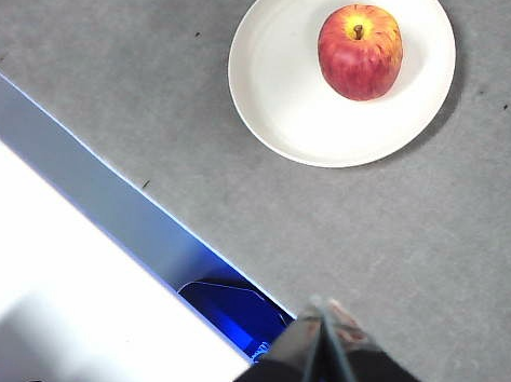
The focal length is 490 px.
With the gripper camera view in mind, would the apple be narrower than 100 mm? Reply YES or NO. YES
Relative to the apple seen at (360, 40), where is the plate seen at (285, 101) along the camera's left/right, up/down and forward/back axes? left by 64 mm; down by 31 mm; forward by 69 mm
